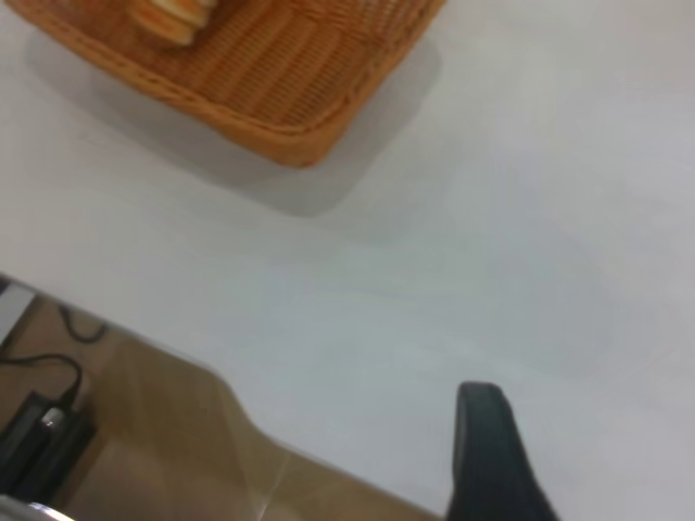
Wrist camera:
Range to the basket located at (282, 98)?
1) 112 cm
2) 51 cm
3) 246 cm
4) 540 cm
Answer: 2
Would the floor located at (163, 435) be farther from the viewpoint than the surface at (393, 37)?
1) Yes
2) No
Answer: 1
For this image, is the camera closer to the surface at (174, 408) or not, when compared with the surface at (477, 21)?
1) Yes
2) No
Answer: 2
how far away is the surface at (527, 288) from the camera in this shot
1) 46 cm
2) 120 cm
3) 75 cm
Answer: 1
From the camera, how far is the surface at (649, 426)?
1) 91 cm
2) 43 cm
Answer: 2
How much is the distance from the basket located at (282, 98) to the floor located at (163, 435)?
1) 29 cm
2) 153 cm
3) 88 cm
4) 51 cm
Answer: 3
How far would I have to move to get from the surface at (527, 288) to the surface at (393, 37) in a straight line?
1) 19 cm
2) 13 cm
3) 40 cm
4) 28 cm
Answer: 1
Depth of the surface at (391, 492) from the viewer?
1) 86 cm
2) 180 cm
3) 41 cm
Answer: 3
